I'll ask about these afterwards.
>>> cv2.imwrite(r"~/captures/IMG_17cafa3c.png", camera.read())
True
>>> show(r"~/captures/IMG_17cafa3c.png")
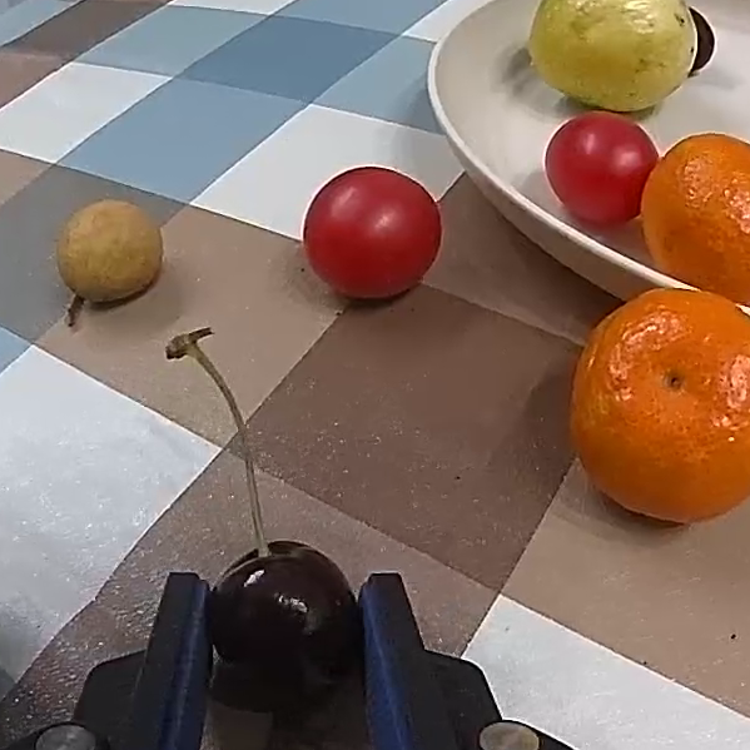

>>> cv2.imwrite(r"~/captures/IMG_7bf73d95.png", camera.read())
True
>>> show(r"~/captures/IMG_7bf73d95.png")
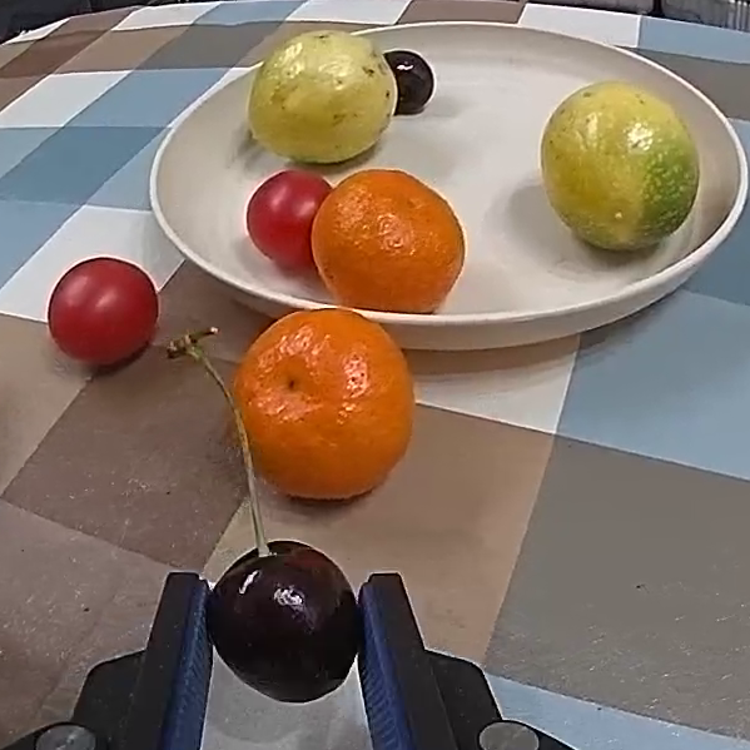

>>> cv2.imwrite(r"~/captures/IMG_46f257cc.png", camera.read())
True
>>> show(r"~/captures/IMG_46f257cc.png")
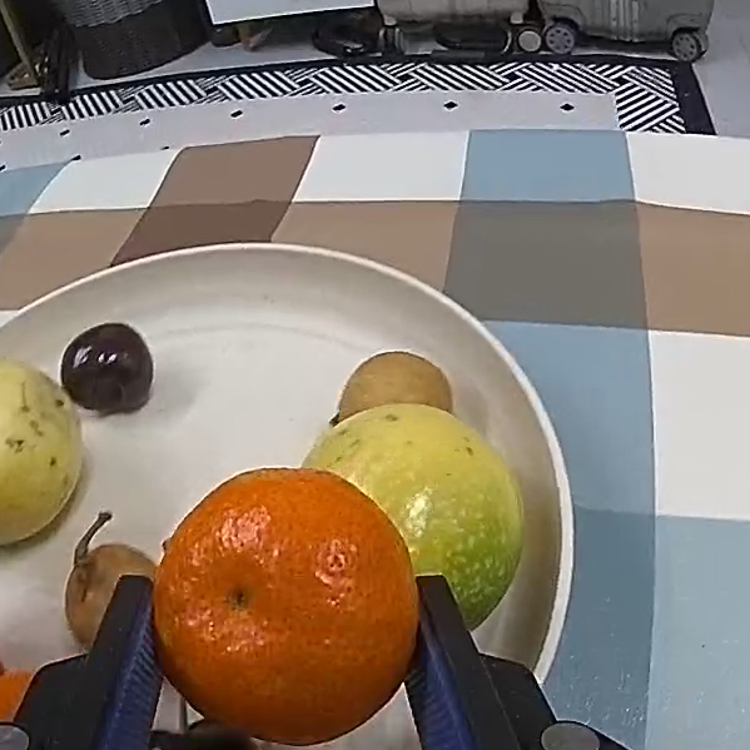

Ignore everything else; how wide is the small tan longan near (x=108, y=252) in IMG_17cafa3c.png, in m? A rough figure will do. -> Around 0.03 meters, I'd say.
